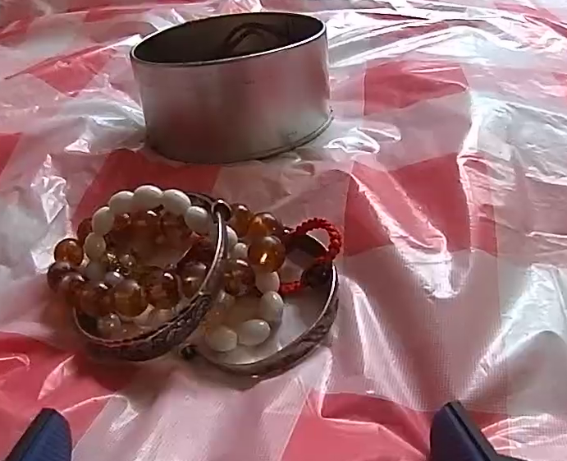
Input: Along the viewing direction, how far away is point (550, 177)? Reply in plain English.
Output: The range from the camera to point (550, 177) is 184 mm.
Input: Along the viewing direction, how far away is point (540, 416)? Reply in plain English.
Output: The range from the camera to point (540, 416) is 108 mm.
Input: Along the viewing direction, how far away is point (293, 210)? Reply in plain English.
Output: The range from the camera to point (293, 210) is 191 mm.
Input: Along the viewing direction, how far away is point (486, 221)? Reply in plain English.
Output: The range from the camera to point (486, 221) is 167 mm.
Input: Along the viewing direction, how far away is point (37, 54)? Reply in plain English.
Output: The range from the camera to point (37, 54) is 326 mm.
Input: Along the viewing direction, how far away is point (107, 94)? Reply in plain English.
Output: The range from the camera to point (107, 94) is 273 mm.
